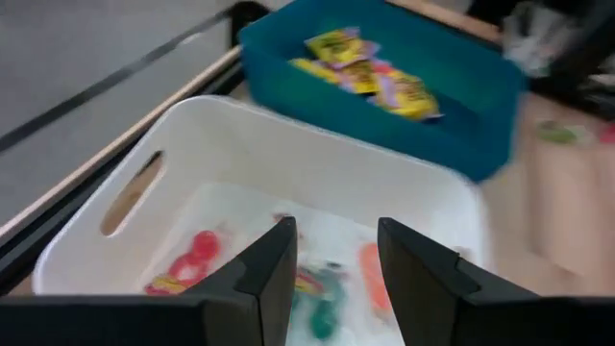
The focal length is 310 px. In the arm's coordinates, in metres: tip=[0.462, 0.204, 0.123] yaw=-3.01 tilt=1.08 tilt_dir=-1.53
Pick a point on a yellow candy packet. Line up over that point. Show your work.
Yellow candy packet: at (336, 46)
Where the gripper would land: (298, 323)
Gap right in the image: about 0.036 m
Gap up in the image: about 0.314 m
Image right, in the arm's axes = (cos(yaw), sin(yaw)) = (cos(-3.01), sin(-3.01)) = (-0.991, -0.131)
Image up, in the arm's axes = (-sin(yaw), cos(yaw)) = (0.131, -0.991)
Move = gap right * image right + gap up * image up = 0.036 * (-0.991, -0.131) + 0.314 * (0.131, -0.991) = (0.005, -0.316) m
Goal = tip + move = (0.462, 0.204) + (0.005, -0.316) = (0.467, -0.112) m
Length of the move = sqrt(0.005^2 + (-0.316)^2) = 0.316 m
Lined up before the move (within 0.02 m)? 0.316 >= 0.02, so no
